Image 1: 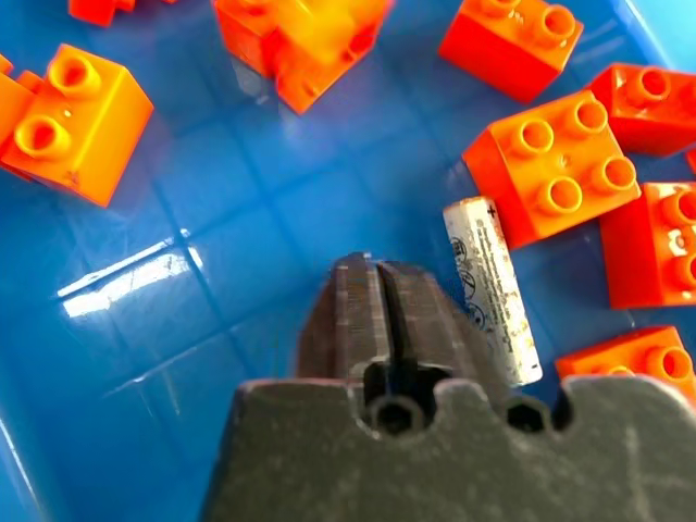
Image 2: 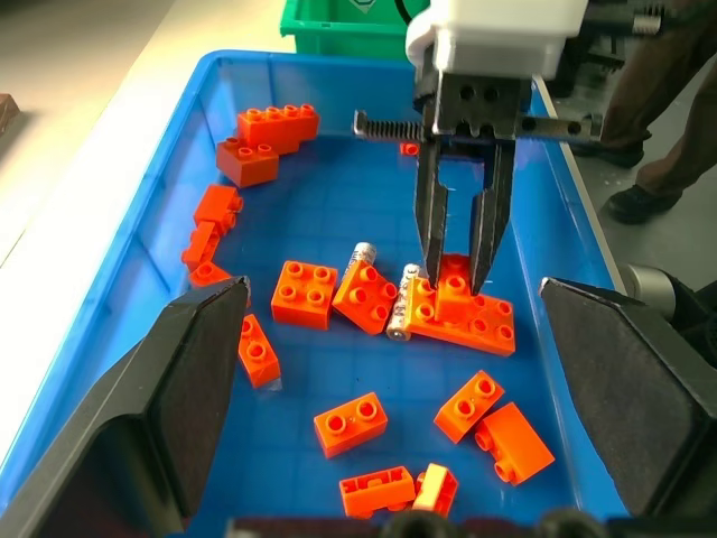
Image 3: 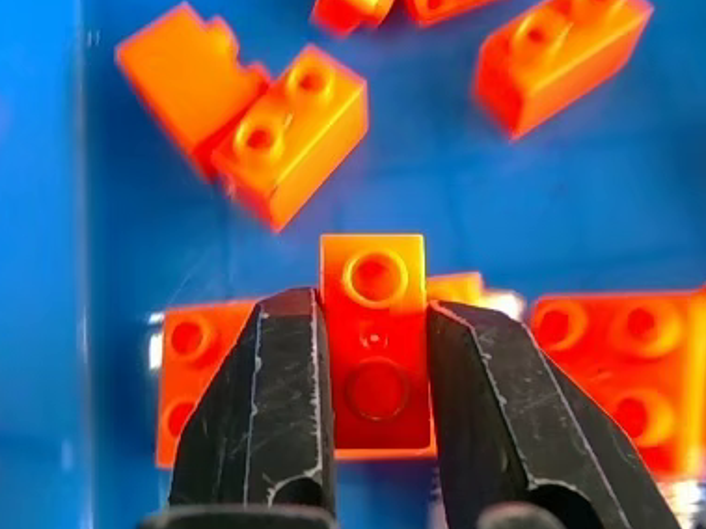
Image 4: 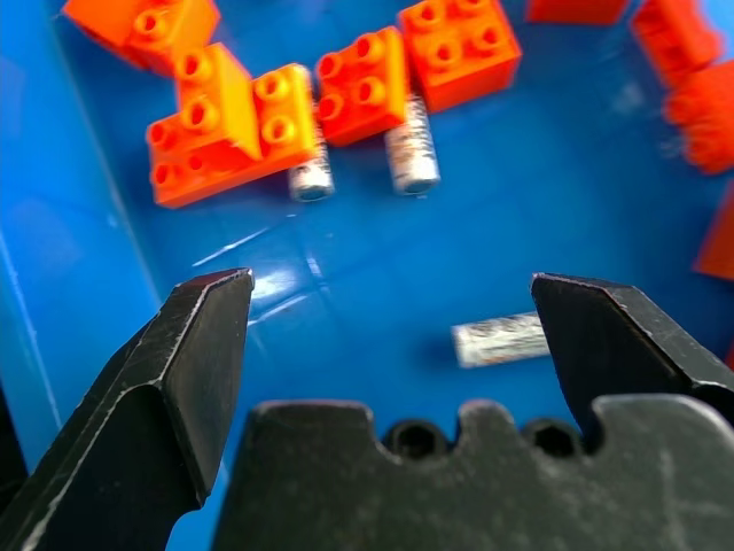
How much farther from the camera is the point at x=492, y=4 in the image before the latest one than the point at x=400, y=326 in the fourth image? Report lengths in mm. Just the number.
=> 32
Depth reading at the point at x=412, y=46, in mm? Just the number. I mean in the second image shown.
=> 180
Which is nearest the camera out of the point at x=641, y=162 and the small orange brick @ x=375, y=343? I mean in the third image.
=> small orange brick @ x=375, y=343
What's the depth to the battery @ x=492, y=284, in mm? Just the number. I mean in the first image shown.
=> 108
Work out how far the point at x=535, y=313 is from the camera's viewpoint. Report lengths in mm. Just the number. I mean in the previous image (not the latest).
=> 137
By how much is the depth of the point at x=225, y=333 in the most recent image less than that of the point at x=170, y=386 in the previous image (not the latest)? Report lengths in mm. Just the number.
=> 57
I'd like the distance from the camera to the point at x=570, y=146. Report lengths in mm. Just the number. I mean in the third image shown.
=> 169
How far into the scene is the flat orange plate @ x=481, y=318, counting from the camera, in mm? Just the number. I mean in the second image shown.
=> 218
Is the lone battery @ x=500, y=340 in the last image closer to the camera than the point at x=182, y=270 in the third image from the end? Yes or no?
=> yes
